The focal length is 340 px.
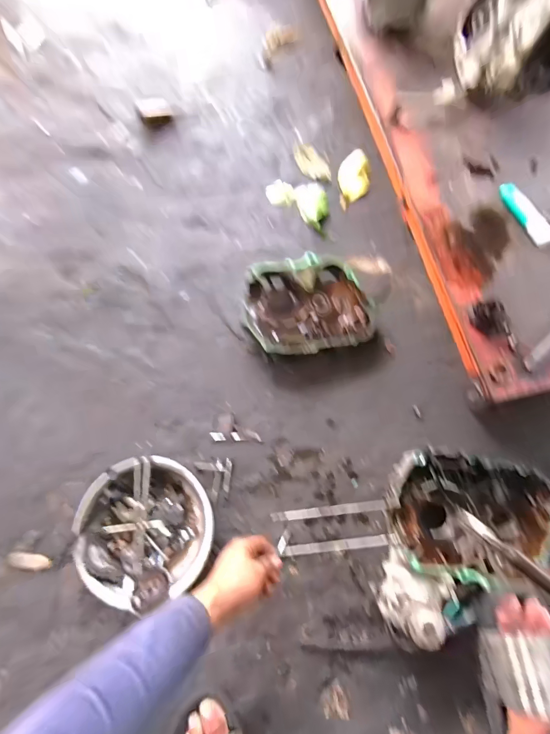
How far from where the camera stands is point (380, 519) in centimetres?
55.5

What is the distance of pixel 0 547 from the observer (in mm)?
567

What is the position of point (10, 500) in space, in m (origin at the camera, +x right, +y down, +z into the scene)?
(-0.458, 0.231, 0.589)

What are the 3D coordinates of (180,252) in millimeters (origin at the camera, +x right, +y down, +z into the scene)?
(-200, -241, 717)

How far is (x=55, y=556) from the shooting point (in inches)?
21.99

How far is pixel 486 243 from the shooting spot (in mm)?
524

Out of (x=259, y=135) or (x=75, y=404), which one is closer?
(x=75, y=404)

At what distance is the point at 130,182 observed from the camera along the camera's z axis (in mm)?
773

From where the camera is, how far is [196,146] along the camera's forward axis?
2.591 ft

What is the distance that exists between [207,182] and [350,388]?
0.56 meters

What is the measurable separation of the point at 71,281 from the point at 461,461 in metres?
0.79

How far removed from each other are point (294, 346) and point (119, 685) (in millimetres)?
468

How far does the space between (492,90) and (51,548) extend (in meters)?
1.03

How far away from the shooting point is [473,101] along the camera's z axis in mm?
581

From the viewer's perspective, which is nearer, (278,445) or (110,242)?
(278,445)

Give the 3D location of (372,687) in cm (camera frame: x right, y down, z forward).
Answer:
(14.1, 46.4, 49.2)

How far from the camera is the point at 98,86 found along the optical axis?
2.790 ft

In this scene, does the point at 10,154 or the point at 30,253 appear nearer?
the point at 30,253

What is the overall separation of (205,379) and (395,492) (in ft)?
1.23

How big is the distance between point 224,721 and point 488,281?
2.350 ft

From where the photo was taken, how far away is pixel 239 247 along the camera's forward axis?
28.23 inches

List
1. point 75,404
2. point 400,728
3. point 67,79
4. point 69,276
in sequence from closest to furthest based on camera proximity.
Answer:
point 400,728 < point 75,404 < point 69,276 < point 67,79

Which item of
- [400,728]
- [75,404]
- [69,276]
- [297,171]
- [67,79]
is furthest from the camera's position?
[67,79]
